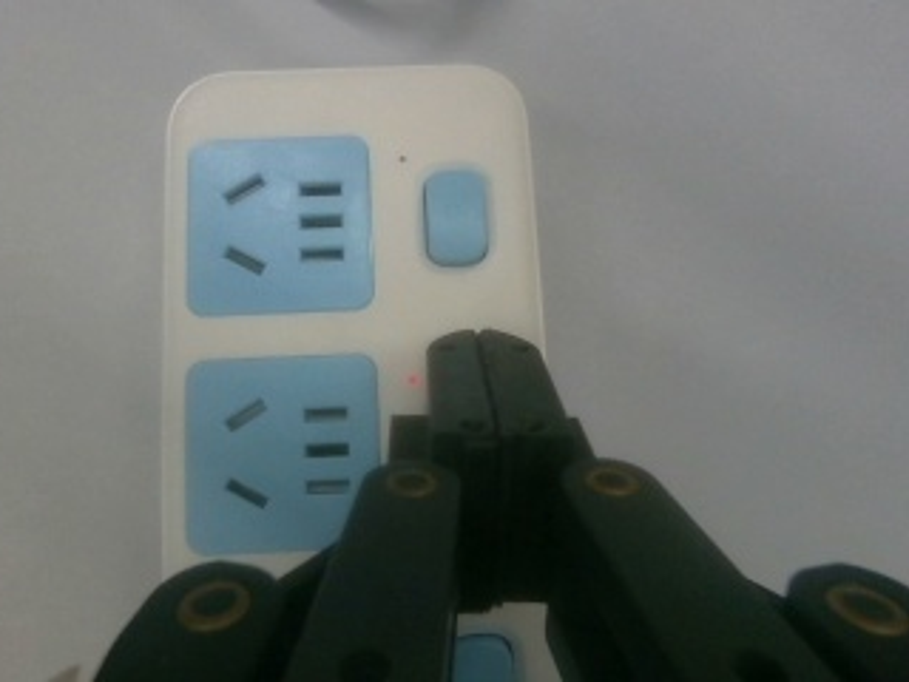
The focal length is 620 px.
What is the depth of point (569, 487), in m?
0.071
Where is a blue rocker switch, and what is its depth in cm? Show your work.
Position in the image: (455, 217)
Edge pixels: (455, 169), (455, 265)
Apparent size = 265 − 169 = 96 px
Real size ≈ 1.9 cm
Distance = focal length × real size / apparent size = 620 × 1.9 / 96 = 12.3 cm
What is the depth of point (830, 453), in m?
0.142
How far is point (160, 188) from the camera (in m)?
0.146
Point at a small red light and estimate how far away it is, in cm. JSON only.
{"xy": [413, 379], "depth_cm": 11.2}
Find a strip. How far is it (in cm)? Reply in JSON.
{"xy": [353, 106], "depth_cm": 11.9}
